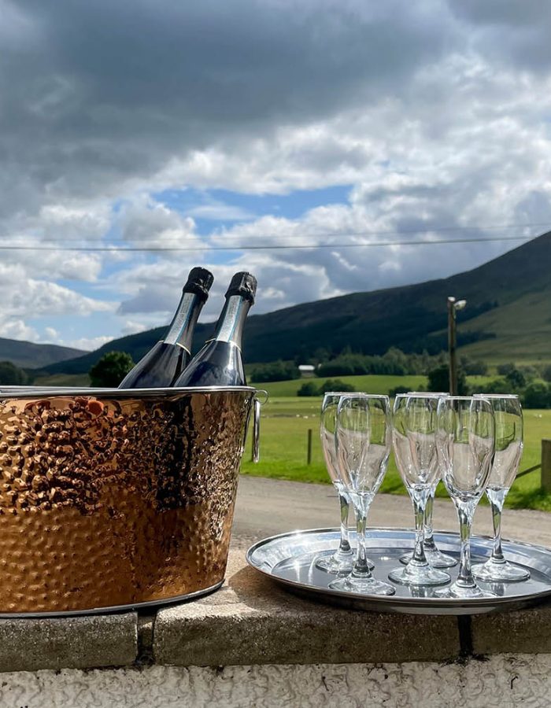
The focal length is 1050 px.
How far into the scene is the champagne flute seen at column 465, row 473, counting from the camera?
I'd say 102.9 cm.
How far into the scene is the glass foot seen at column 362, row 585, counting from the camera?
I'd say 103.1 cm.
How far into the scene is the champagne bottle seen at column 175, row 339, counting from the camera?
I'd say 122.8 cm.
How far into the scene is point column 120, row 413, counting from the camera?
I'd say 97.7 cm.
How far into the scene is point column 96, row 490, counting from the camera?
I'd say 97.8 cm.
